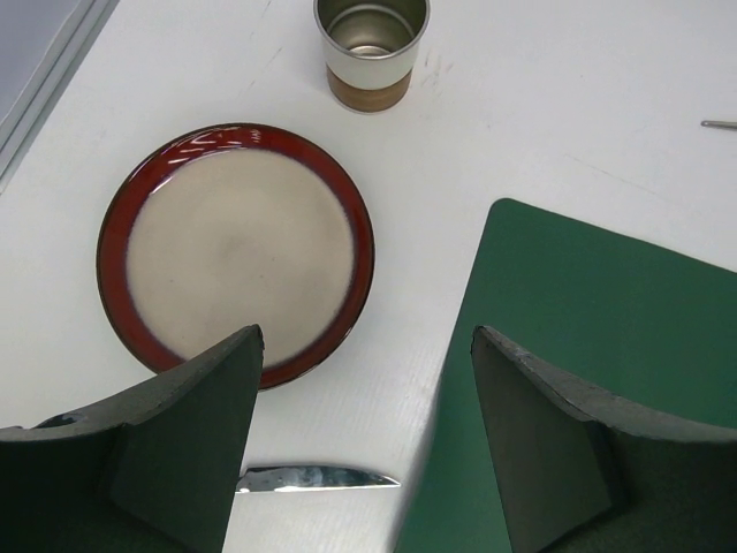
Question: What's the approach distance from the fingertips to the knife @ [317, 477]?
Answer: Approx. 1.6 centimetres.

Question: Figure out whether the knife @ [317, 477] lies left or right of the hand.
Answer: Left for the knife @ [317, 477].

Question: Give the along-axis distance from the fingertip plane to the cup @ [371, 59].
Answer: Close to 21.8 centimetres.

